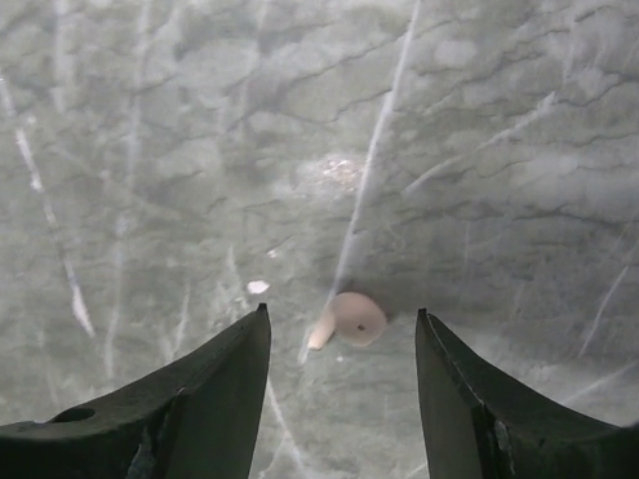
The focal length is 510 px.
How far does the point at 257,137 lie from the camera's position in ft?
0.508

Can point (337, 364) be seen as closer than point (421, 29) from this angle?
No

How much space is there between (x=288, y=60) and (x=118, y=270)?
0.354 ft

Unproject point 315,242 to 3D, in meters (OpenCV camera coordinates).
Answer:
(-0.001, 0.001, 0.162)

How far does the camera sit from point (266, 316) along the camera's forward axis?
146mm

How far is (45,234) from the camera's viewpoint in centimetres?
20.5

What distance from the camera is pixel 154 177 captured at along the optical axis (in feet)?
0.574

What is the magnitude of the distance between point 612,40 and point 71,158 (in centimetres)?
17.0

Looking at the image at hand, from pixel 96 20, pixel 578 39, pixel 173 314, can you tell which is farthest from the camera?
pixel 173 314

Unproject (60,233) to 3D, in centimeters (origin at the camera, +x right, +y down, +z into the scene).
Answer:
(-9.9, -0.2, 20.2)

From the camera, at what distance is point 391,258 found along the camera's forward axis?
154mm

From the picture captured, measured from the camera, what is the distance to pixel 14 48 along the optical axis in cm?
17.4

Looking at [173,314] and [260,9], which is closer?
[260,9]

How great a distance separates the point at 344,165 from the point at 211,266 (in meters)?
0.064

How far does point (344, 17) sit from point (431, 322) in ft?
0.267

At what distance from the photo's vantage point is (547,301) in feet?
0.463

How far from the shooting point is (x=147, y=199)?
18.0 centimetres

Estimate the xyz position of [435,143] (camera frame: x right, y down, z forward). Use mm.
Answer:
(31, -26, 136)

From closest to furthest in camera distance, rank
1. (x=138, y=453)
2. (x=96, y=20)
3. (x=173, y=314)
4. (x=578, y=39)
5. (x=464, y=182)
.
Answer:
(x=138, y=453) → (x=578, y=39) → (x=464, y=182) → (x=96, y=20) → (x=173, y=314)

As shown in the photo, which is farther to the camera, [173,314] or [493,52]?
[173,314]

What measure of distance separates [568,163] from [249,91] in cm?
9.0

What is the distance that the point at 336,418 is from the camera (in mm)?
190

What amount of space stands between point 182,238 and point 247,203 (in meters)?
0.031
